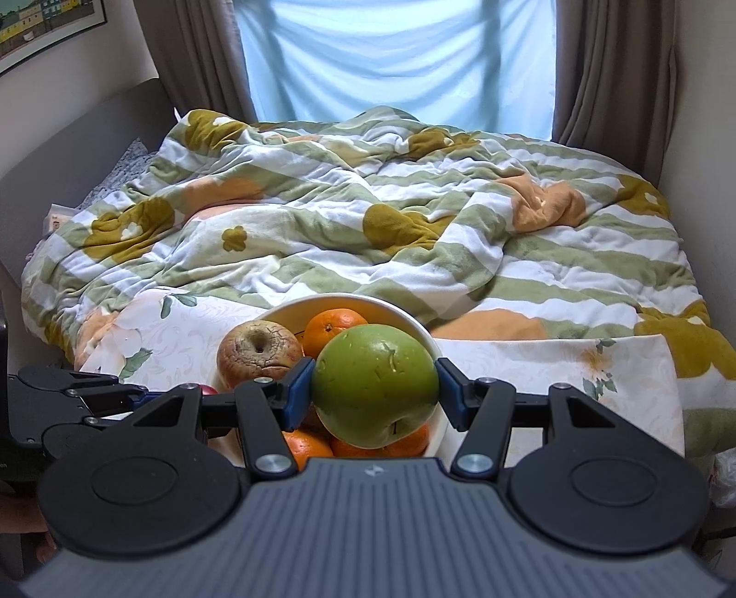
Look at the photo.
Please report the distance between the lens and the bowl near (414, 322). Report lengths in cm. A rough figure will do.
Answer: 28 cm
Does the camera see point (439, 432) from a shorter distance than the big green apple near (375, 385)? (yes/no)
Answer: No
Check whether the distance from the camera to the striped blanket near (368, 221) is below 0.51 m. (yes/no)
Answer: No
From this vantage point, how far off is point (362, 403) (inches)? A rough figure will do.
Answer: 4 in
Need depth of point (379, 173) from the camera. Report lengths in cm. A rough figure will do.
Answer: 92 cm
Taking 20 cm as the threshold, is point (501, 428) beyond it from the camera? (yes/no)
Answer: No
